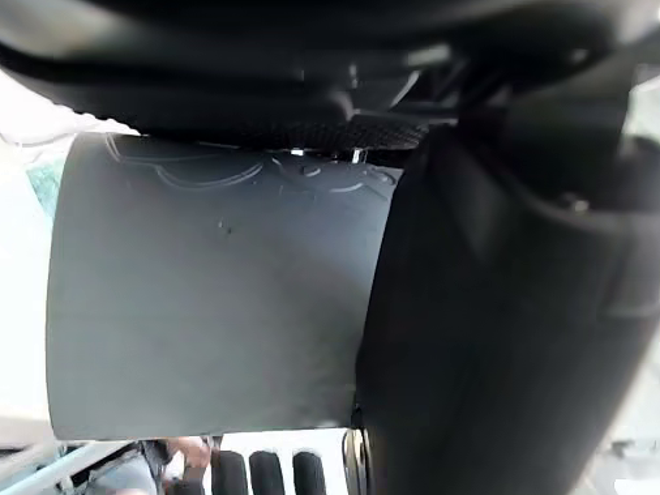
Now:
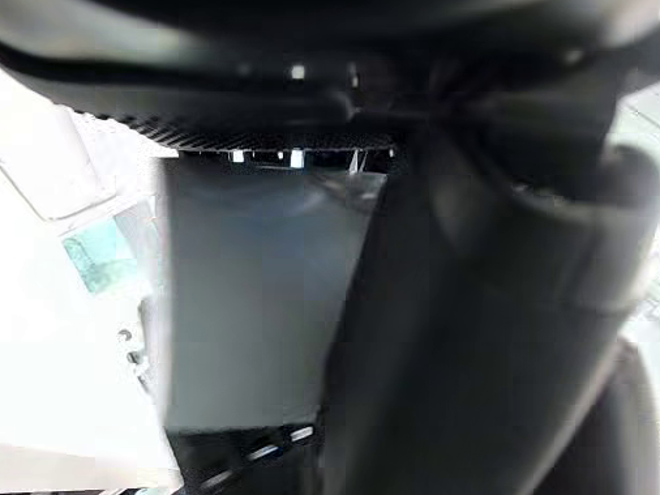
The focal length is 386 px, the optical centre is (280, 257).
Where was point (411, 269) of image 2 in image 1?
moved
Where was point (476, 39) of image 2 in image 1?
on the gripper
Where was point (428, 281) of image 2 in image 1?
moved
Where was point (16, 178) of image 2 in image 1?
out of view
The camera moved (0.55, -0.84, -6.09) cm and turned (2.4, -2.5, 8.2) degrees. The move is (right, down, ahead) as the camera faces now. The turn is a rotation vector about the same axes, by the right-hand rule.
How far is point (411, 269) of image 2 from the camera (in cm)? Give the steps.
In image 1: it moved, so can't triangulate
Depth ≈ 5.3 cm
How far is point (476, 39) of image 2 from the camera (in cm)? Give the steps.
In image 1: it moves with the camera, so can't triangulate
Depth ≈ 4.3 cm
